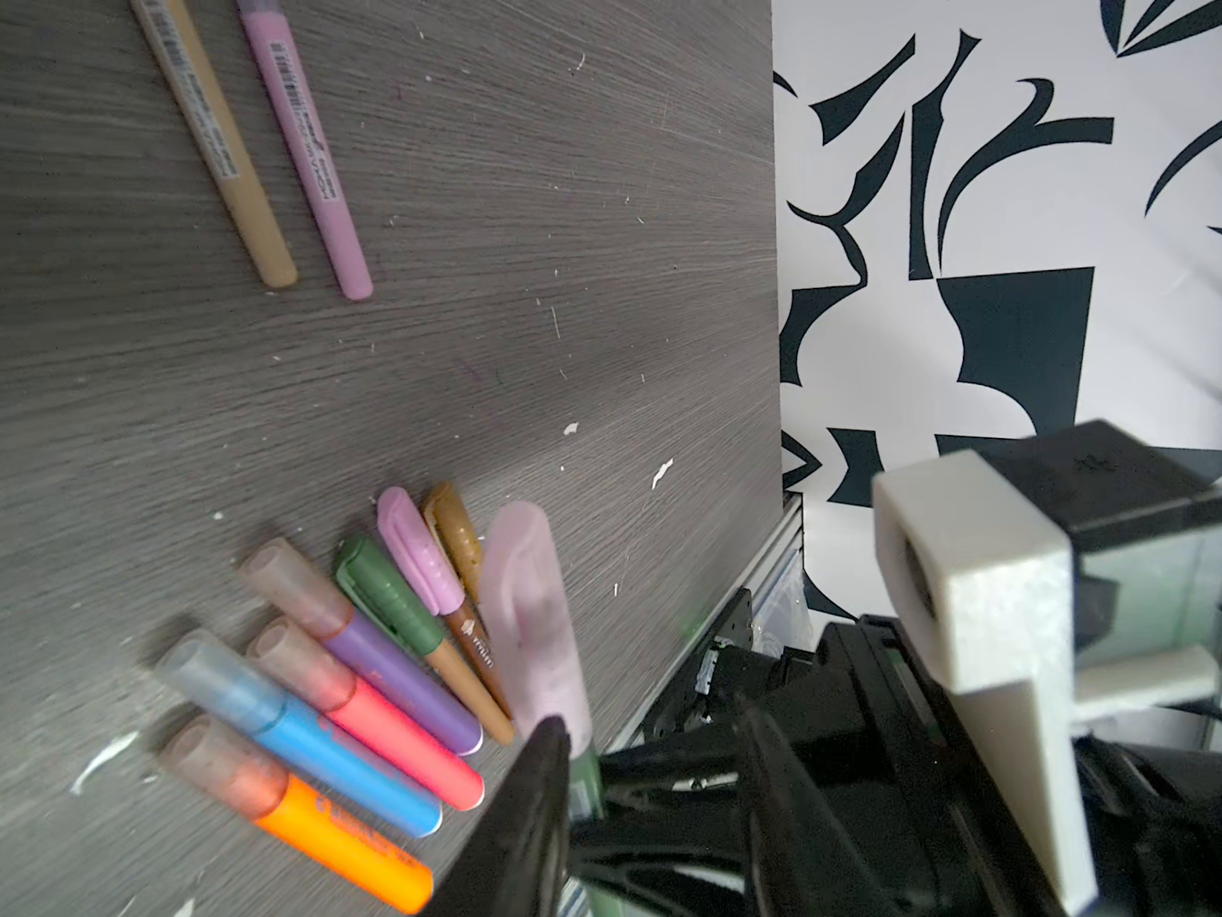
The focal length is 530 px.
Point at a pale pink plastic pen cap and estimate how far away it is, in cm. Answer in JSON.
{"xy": [279, 572], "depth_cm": 16.9}
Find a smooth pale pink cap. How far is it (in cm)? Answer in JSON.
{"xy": [420, 559], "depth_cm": 21.3}
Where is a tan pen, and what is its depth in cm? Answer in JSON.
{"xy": [217, 115], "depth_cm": 15.2}
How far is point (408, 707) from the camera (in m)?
0.214
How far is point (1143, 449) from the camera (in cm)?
8.7
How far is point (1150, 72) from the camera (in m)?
0.451
